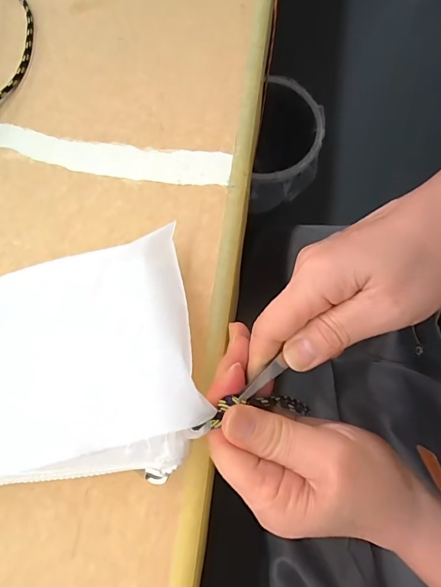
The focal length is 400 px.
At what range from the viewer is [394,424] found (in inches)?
14.53

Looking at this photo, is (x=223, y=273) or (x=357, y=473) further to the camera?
(x=223, y=273)

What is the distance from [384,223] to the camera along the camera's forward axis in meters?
0.212

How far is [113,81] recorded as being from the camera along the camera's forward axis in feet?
1.019

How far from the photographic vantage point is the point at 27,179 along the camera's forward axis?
0.290 m

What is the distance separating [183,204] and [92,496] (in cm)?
19.2

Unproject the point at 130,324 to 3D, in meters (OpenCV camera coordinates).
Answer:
(-0.050, 0.016, 0.222)

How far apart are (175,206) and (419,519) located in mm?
231

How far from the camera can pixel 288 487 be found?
213mm

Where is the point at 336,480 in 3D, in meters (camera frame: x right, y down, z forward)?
(0.056, 0.089, 0.207)

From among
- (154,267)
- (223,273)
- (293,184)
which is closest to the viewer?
(154,267)

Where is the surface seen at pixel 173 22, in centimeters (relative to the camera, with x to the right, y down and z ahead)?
(-4.2, -24.2, 32.3)

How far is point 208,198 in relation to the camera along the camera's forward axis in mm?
280

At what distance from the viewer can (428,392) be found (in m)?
0.335

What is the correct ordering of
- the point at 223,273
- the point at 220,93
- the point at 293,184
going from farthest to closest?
the point at 293,184 → the point at 220,93 → the point at 223,273

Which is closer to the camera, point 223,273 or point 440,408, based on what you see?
point 223,273

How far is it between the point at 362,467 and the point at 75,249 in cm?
22.0

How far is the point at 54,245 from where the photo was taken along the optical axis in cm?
27.9

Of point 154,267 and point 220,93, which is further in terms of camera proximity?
point 220,93

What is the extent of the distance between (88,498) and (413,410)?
0.261 meters

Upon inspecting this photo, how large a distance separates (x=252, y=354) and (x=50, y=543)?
0.157 metres

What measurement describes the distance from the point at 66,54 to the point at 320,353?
1.051ft

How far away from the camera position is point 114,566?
0.776 feet
